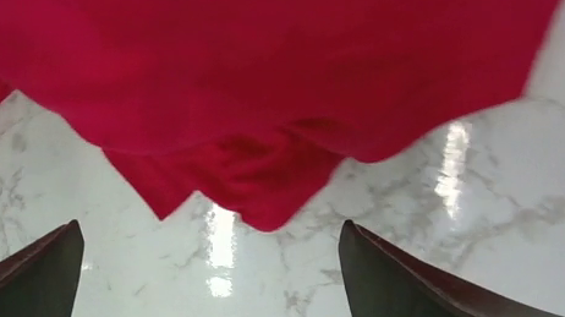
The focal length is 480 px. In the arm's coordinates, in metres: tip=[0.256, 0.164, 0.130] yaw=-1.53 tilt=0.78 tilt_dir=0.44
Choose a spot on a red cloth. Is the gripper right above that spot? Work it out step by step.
Red cloth: pixel (240, 32)
Where the gripper would land: (285, 178)
Offset right in the picture ≈ -0.022 m
Offset up in the picture ≈ 0.074 m
Picture right, in the arm's axes = (cos(yaw), sin(yaw)) = (cos(-1.53), sin(-1.53)) = (0.041, -0.999)
Picture up, in the arm's axes = (-sin(yaw), cos(yaw)) = (0.999, 0.041)
Move = offset right × picture right + offset up × picture up = -0.022 × (0.041, -0.999) + 0.074 × (0.999, 0.041) = (0.073, 0.025) m
Goal = tip + move = (0.256, 0.164) + (0.073, 0.025) = (0.329, 0.189) m
Distance to move = √(0.073² + 0.025²) = 0.077 m
Lined up (within 0.02 m)? 0.077 ≥ 0.02, so no
